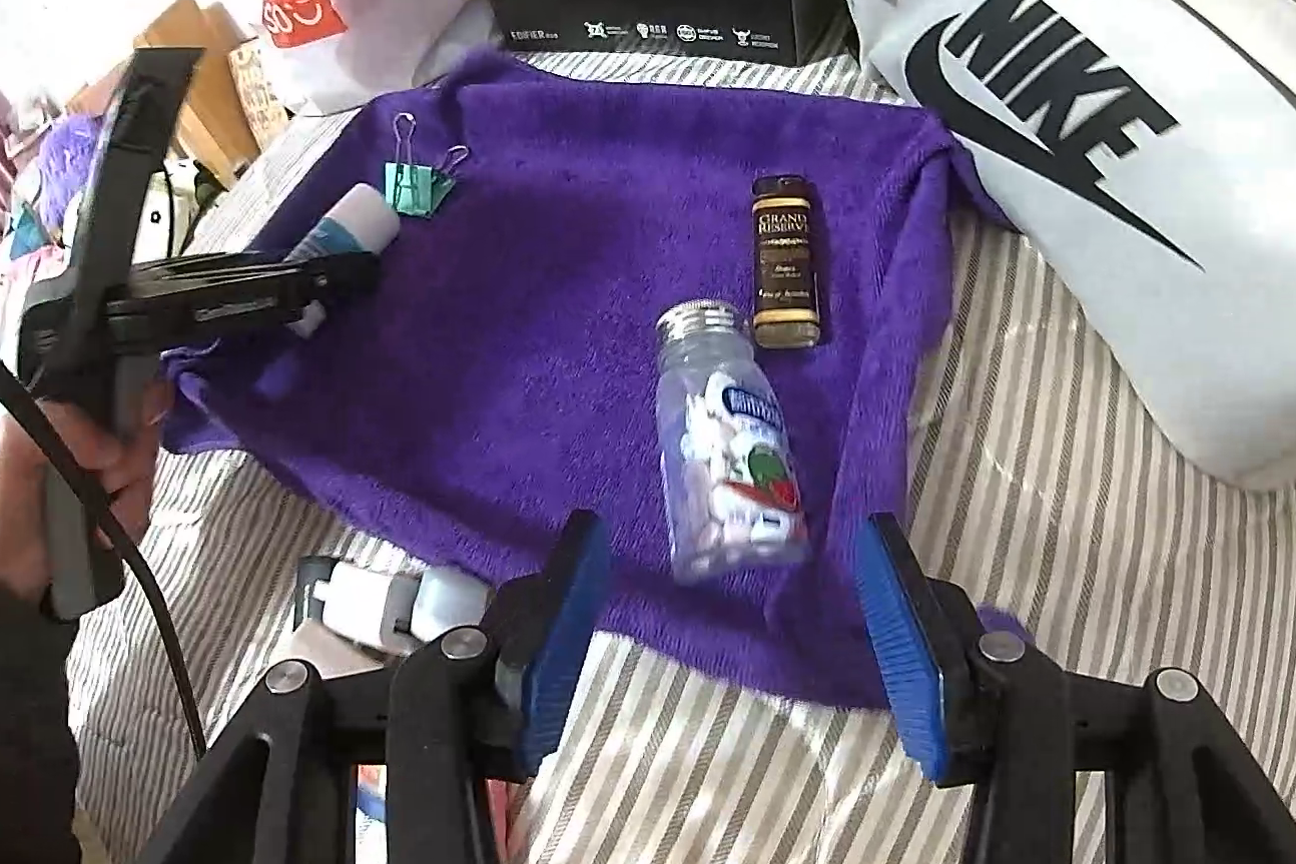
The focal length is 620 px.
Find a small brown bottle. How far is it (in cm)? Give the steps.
Location: (786, 265)
Opposite edges: (754, 263), (816, 263)
Apparent size = 816 - 754 = 62 px
Physical size ≈ 2.3 cm
Depth = focal length * physical size / apparent size = 620 * 2.3 / 62 = 23.0 cm
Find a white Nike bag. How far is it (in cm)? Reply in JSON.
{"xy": [1172, 90], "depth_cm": 12.5}
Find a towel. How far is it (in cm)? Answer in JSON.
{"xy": [571, 250], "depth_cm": 25.4}
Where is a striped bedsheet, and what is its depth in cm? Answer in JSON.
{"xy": [1072, 491], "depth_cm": 17.8}
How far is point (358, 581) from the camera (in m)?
0.17
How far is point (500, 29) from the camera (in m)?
0.36
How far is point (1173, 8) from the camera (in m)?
0.12
